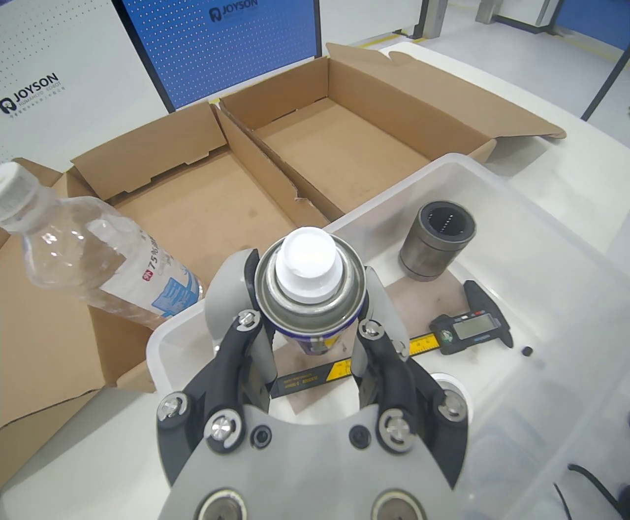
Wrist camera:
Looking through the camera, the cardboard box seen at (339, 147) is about 37.1 centimetres away.
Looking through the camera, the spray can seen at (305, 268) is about 8.6 centimetres away.
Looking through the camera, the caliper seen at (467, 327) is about 21.5 centimetres away.
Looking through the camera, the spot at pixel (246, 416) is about 6.4 centimetres away.
